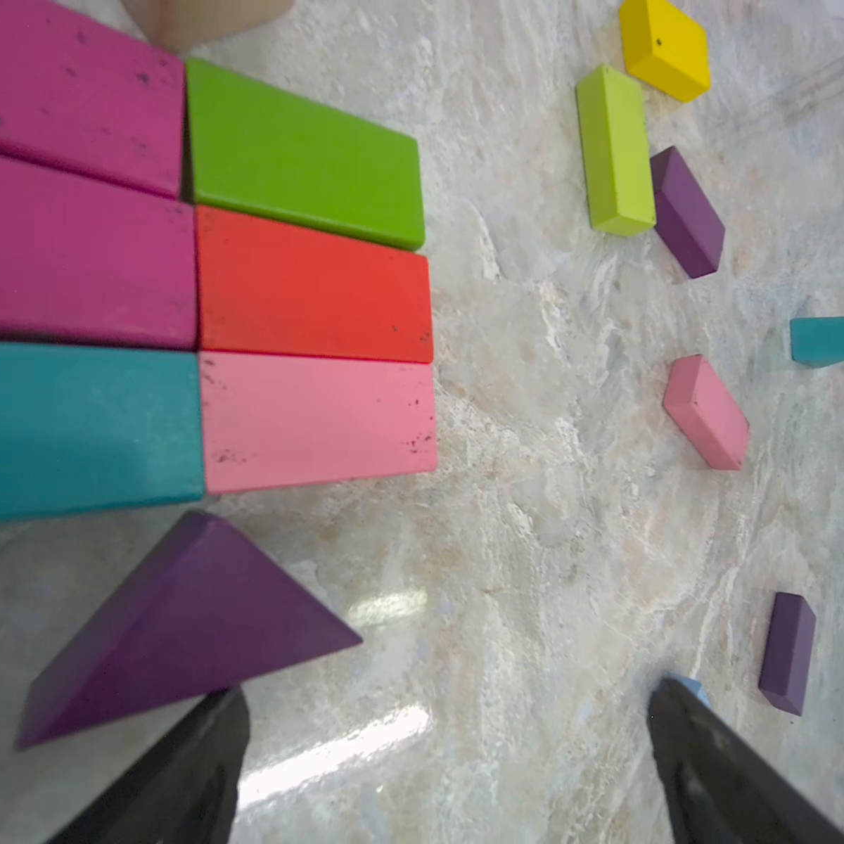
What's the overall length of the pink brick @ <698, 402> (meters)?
0.06 m
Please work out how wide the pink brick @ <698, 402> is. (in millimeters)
32 mm
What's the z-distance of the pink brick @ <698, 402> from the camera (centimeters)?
23 cm
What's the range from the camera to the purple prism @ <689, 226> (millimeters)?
236 mm
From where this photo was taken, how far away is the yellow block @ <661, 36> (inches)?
9 in
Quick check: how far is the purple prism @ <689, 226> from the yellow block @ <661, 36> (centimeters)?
9 cm
